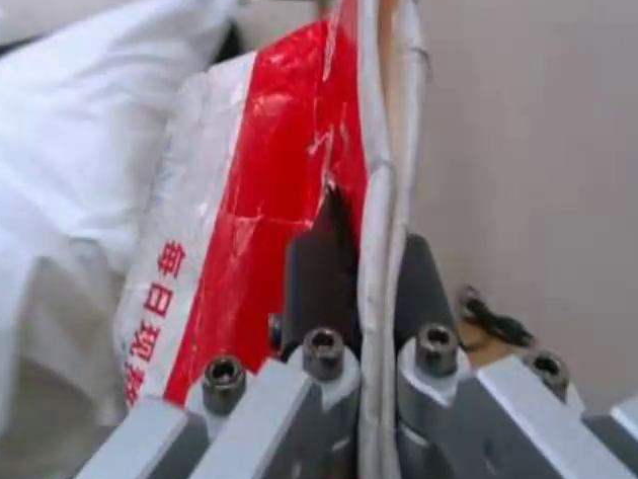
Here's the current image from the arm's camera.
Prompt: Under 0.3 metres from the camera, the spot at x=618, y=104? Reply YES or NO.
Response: NO

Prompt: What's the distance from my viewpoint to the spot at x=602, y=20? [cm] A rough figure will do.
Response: Depth: 70 centimetres.

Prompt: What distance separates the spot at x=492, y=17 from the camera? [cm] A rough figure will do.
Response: Maybe 76 centimetres.

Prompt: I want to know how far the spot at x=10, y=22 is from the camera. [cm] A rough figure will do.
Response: I'd say 120 centimetres.

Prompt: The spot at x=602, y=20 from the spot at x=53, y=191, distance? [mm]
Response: Just about 813 millimetres.

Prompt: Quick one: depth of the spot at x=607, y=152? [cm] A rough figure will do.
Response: Somewhere near 70 centimetres.

